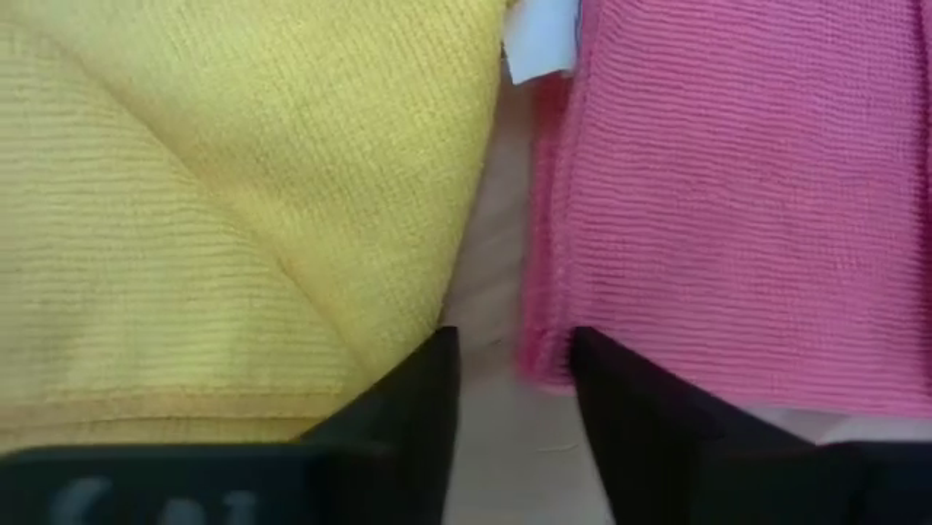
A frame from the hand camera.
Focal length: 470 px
Tell me whether the jaws would still fall short of the pink cloth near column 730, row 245 once pushed 0.03 m along their axis. Format: JSON
=> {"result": false}
Is the yellow towel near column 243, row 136 sitting left or right of the fingertips? Format: JSON
=> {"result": "left"}
Is the pink cloth rightward of where the gripper currently is? Format: JSON
=> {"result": true}
In this camera frame, is the pink cloth above or below where the gripper is pointing, i.e. should it move up or down? Format: JSON
=> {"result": "up"}
Tell me how far into the scene the yellow towel sits, measured from the camera. I need it in metres. Format: JSON
=> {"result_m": 0.085}
